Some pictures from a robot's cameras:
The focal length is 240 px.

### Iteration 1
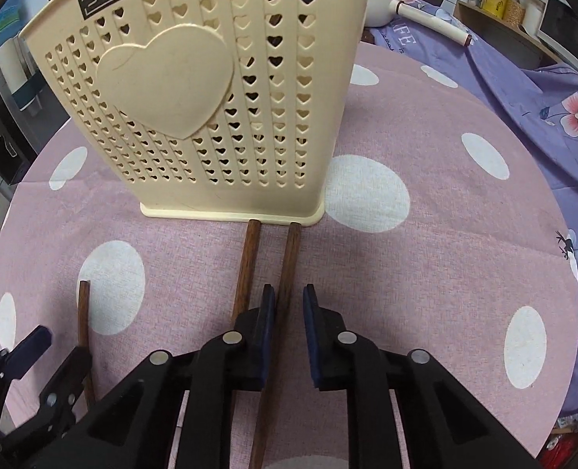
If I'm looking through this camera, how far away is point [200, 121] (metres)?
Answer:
0.082 meters
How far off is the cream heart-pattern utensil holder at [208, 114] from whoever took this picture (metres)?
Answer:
0.079 meters
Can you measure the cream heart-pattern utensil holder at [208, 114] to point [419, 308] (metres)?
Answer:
0.147 meters

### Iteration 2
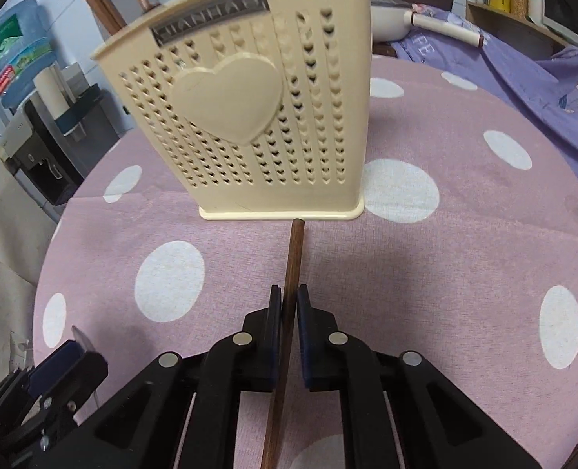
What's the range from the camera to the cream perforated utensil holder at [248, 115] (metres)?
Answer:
0.105 meters
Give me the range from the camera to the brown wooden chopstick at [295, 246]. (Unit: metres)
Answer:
0.156 meters
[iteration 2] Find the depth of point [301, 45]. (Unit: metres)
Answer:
0.072 meters
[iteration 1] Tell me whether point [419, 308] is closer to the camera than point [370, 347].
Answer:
no
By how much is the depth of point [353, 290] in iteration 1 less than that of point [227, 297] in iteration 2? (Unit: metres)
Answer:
0.021 meters
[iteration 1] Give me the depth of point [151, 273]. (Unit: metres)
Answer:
0.135 meters
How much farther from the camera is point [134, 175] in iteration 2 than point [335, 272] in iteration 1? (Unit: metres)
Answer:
0.129 meters
